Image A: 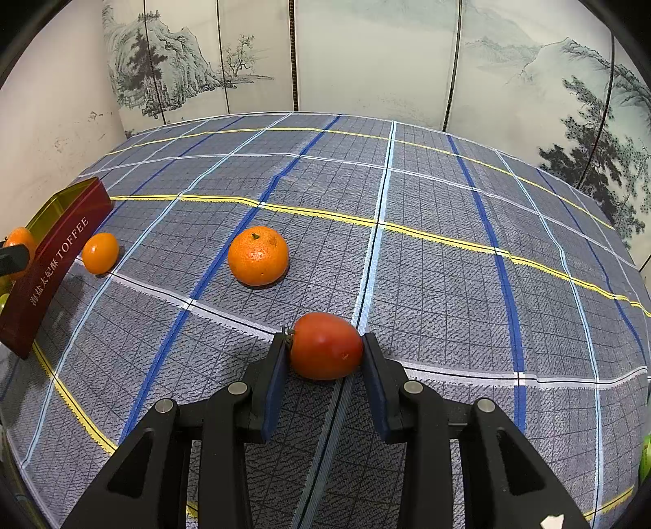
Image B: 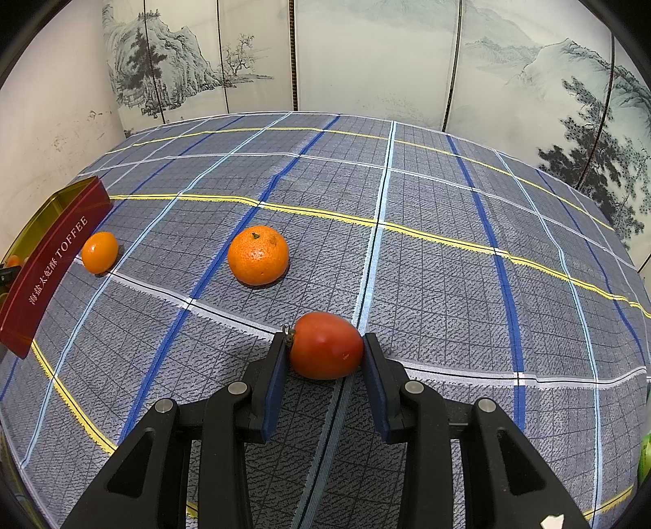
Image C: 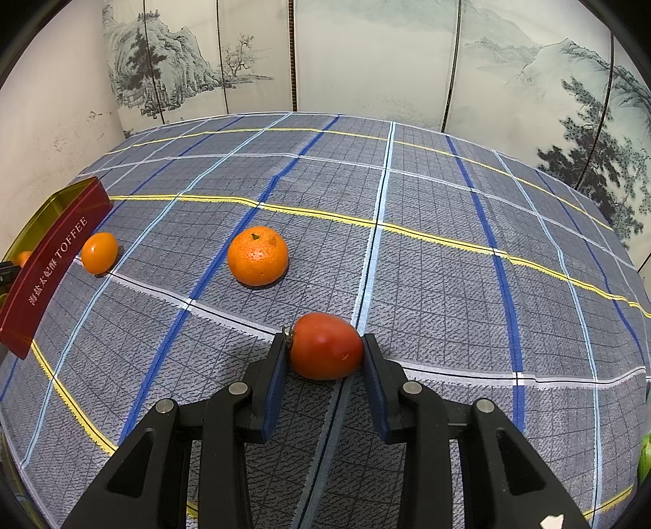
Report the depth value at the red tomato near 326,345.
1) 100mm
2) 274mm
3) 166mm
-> 1
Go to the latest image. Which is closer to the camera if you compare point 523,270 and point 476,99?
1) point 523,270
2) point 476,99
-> 1
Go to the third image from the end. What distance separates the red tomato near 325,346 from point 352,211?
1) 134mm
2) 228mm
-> 1
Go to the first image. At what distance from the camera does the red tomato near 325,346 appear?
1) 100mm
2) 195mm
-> 1
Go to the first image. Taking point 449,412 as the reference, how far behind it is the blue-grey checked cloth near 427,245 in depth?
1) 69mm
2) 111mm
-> 2
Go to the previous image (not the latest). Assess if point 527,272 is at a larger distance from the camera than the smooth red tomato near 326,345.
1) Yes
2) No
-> 1
